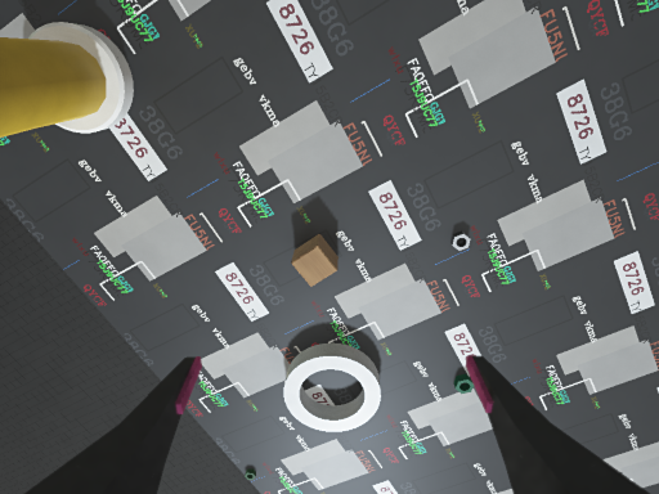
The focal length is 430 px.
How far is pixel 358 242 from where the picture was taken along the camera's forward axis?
0.440 m

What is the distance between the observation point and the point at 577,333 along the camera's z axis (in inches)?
18.61

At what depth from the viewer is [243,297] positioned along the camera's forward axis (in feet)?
1.547

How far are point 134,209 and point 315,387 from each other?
0.952ft

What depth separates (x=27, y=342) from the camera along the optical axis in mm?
1398

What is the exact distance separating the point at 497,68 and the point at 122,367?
1454 millimetres

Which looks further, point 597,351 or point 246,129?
point 597,351

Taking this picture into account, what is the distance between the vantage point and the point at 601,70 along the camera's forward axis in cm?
36.6

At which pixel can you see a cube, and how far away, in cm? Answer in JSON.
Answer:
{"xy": [315, 260], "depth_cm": 41.3}

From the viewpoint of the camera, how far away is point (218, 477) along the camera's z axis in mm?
1618

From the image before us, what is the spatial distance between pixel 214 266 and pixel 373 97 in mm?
238

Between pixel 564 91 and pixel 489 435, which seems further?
pixel 489 435

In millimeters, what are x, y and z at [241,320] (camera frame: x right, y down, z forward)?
(-100, 84, 484)

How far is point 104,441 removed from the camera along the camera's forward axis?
0.105 metres

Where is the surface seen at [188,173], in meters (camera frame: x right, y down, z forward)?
(-0.138, -0.072, 0.418)

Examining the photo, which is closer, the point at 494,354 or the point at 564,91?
the point at 564,91

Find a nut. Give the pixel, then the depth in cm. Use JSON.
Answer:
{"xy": [461, 245], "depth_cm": 43.2}

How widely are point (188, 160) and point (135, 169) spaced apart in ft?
0.179

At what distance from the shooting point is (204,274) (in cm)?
46.2
